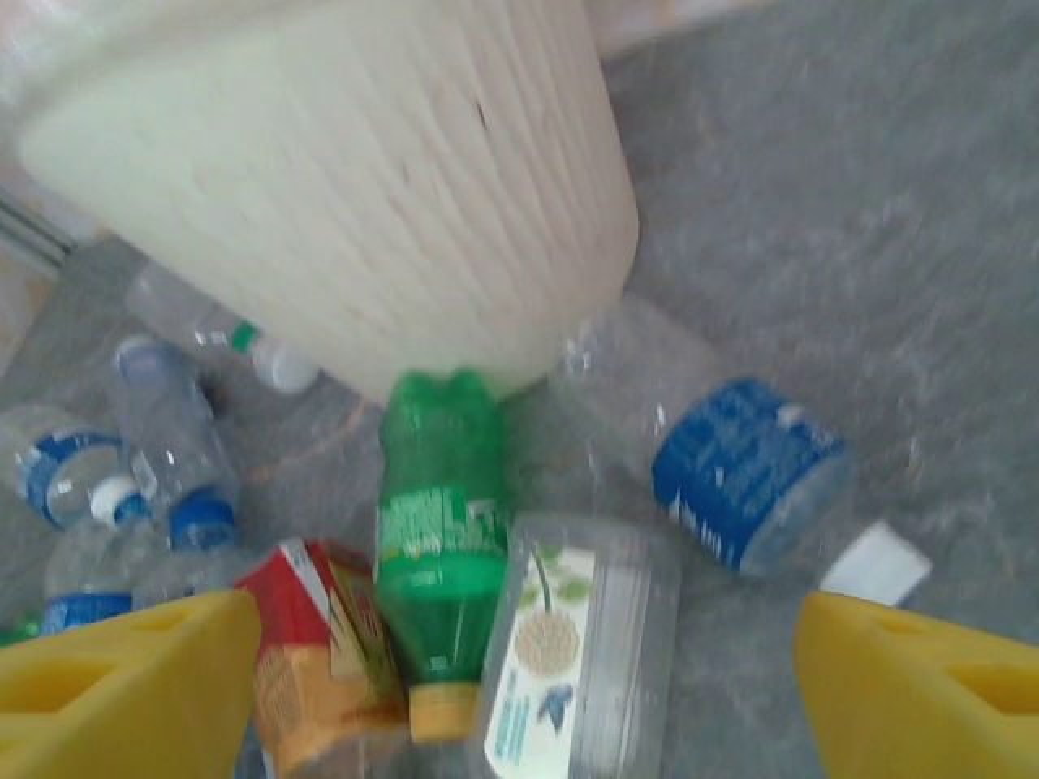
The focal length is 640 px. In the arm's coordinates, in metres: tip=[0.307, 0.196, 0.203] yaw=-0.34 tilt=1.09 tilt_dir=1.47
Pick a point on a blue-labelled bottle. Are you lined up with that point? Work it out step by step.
Blue-labelled bottle: pixel (744, 468)
Spot straight below the gripper: (737, 728)
Gap right in the picture ≈ 0.027 m
Gap up in the picture ≈ 0.072 m
Picture right, in the arm's axes = (cos(yaw), sin(yaw)) = (cos(-0.34), sin(-0.34)) = (0.943, -0.333)
Picture up, in the arm's axes = (-sin(yaw), cos(yaw)) = (0.333, 0.943)
Move = gap right × picture right + gap up × picture up = 0.027 × (0.943, -0.333) + 0.072 × (0.333, 0.943) = (0.049, 0.059) m
New position = tip + move = (0.307, 0.196) + (0.049, 0.059) = (0.356, 0.255) m
Distance to move = √(0.049² + 0.059²) = 0.077 m
Lined up (within 0.02 m)? 0.077 ≥ 0.02, so no
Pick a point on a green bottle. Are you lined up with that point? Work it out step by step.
Green bottle: pixel (431, 520)
Spot straight below the gripper: (737, 728)
Gap right in the picture ≈ -0.100 m
Gap up in the picture ≈ 0.077 m
Picture right, in the arm's axes = (cos(yaw), sin(yaw)) = (cos(-0.34), sin(-0.34)) = (0.943, -0.333)
Picture up, in the arm's axes = (-sin(yaw), cos(yaw)) = (0.333, 0.943)
Move = gap right × picture right + gap up × picture up = -0.100 × (0.943, -0.333) + 0.077 × (0.333, 0.943) = (-0.069, 0.106) m
New position = tip + move = (0.307, 0.196) + (-0.069, 0.106) = (0.238, 0.302) m
Distance to move = √((-0.069)² + 0.106²) = 0.126 m
Lined up (within 0.02 m)? 0.126 ≥ 0.02, so no
